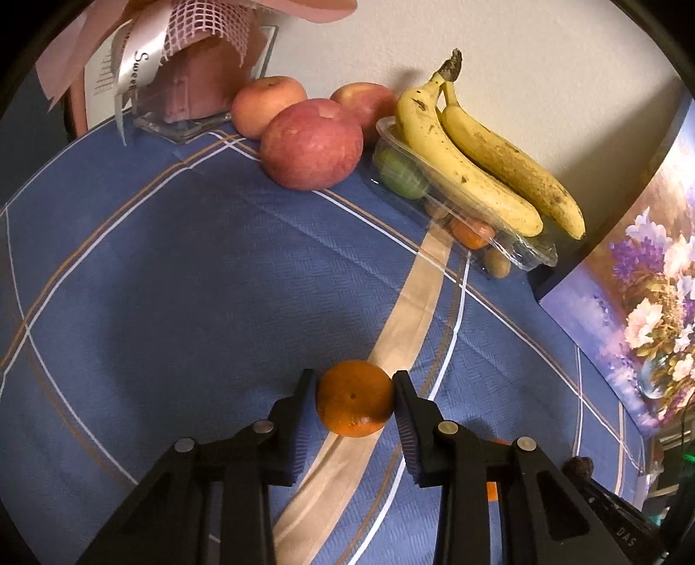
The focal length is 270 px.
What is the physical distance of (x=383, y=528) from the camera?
10.2 centimetres

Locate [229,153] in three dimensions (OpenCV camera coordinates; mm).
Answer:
(-103, -128, 182)

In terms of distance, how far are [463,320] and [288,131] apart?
0.178 m

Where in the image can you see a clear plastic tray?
(461, 217)

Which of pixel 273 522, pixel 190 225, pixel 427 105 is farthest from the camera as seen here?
pixel 427 105

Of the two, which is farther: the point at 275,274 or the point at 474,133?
the point at 474,133

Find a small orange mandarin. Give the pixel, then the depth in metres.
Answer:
(354, 399), 0.100 metres

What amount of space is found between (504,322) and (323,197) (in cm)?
17.9

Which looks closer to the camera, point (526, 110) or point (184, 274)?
point (184, 274)

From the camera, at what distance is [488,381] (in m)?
0.165

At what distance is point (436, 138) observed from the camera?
16.4cm

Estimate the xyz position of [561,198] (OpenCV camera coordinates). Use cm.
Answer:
(18.6, -9.5, 16.8)

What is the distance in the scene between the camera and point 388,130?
17.2 centimetres

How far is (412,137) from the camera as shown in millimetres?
167

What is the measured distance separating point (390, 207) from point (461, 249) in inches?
2.88

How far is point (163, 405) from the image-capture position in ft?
0.316

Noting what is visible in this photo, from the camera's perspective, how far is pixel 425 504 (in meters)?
0.114

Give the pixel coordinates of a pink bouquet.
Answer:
[191,57]

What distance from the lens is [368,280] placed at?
0.549ft

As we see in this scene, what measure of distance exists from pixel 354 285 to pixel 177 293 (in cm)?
10.4
